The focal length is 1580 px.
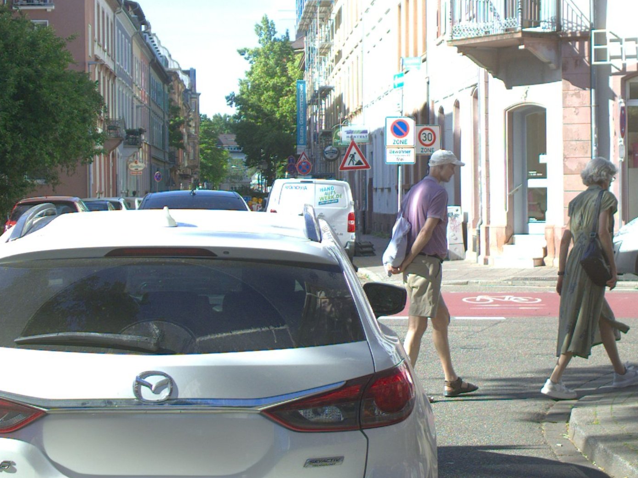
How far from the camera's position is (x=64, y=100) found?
41.8m

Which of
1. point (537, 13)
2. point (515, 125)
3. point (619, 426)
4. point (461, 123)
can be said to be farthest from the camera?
point (461, 123)

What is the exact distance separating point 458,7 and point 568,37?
8375mm

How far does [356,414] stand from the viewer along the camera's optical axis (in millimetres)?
4613

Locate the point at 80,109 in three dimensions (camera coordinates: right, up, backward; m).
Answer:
(-6.37, 3.45, -42.03)

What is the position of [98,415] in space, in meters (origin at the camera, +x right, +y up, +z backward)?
(-0.63, -0.50, -4.50)

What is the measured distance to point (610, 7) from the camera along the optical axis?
2835 centimetres

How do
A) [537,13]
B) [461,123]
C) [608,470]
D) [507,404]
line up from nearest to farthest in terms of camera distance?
[608,470] < [507,404] < [537,13] < [461,123]

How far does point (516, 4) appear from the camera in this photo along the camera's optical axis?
29804 mm

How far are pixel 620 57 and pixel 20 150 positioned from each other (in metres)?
22.5

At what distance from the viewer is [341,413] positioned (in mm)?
4530

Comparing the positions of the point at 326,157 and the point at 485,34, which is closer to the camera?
the point at 485,34

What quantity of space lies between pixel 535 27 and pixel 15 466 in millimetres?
24388

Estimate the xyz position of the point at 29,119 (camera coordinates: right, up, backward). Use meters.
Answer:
(-7.79, 3.21, -42.22)

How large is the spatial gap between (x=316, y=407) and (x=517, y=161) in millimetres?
25817

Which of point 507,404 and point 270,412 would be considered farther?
point 507,404

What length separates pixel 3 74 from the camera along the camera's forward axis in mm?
42265

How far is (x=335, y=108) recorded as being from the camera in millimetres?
78197

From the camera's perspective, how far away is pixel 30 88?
136 feet

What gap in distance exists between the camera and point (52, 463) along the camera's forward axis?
4545 millimetres

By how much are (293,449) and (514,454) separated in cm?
489

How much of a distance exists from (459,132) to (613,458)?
28.2 meters
